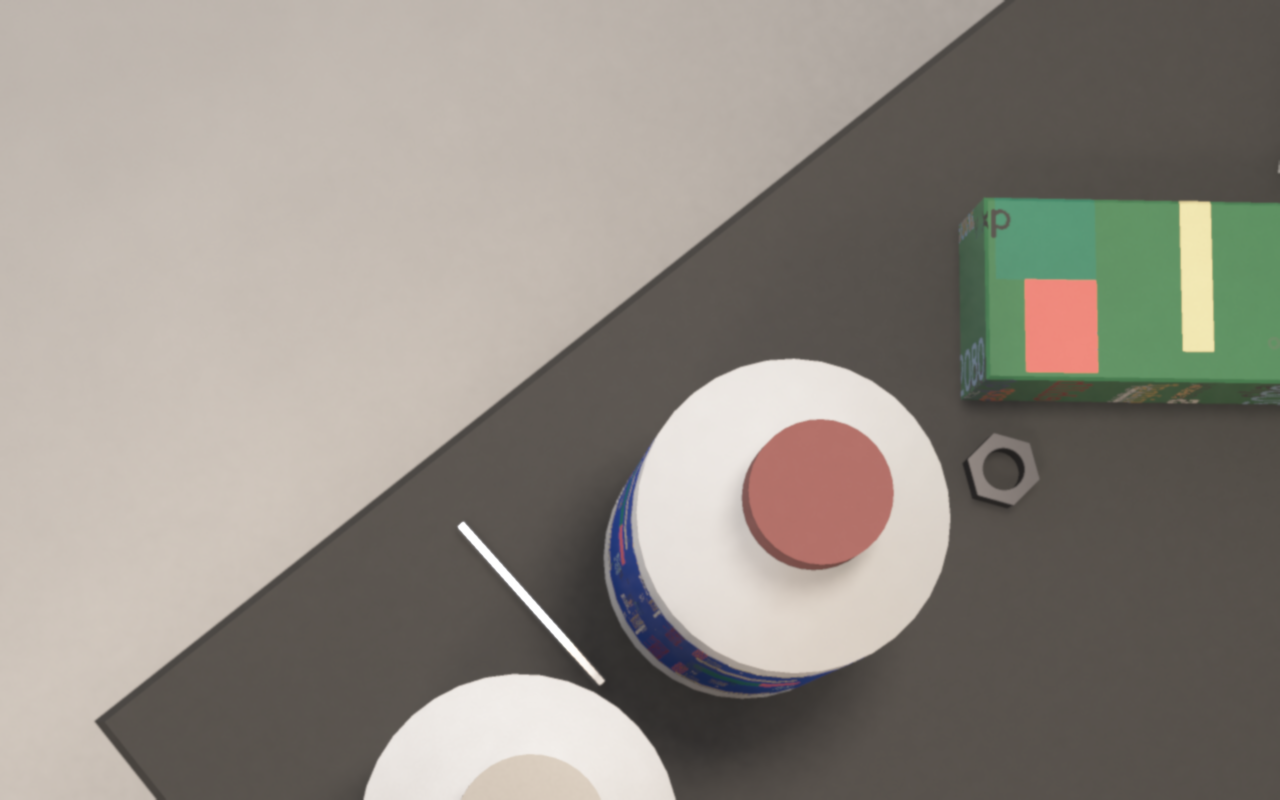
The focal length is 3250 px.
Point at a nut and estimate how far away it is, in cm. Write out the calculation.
Location: (1019, 458)
Edge pixels: (973, 498), (1028, 443)
Apparent span = √((1028 - 973)² + (498 - 443)²) = 78 px
Real span ≈ 2.0 cm
Depth = focal length · real span / apparent span = 3250 · 2.0 / 78 = 83.3 cm
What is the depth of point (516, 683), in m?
0.683
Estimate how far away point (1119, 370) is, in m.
0.786
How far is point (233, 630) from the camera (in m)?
0.795
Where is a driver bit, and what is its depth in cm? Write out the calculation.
Location: (531, 604)
Edge pixels: (460, 524), (601, 683)
Apparent span = √((601 - 460)² + (683 - 524)²) = 213 px
Real span ≈ 5.2 cm
Depth = focal length · real span / apparent span = 3250 · 5.2 / 213 = 79.3 cm
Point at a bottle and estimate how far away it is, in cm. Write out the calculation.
Location: (777, 530)
Edge pixels: (707, 384), (837, 668)
Apparent span = √((837 - 707)² + (668 - 384)²) = 312 px
Real span ≈ 6.8 cm
Depth = focal length · real span / apparent span = 3250 · 6.8 / 312 = 70.8 cm
